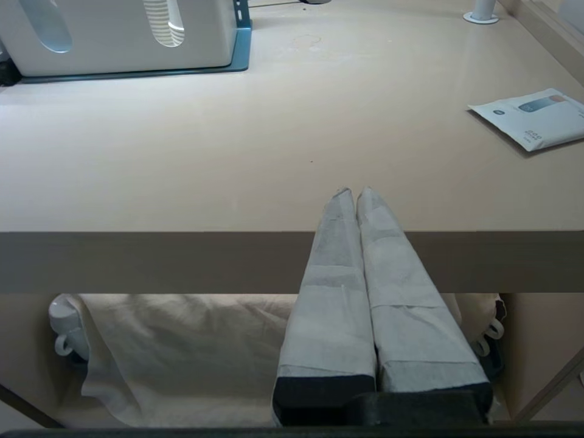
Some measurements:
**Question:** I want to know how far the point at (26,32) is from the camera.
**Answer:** 50.6 cm

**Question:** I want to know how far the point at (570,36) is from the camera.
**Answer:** 51.4 cm

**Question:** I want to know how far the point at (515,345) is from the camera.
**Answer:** 63.0 cm

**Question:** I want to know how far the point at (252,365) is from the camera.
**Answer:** 68.9 cm

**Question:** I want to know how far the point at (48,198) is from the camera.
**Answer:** 37.3 cm

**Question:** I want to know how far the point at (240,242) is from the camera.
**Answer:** 33.3 cm

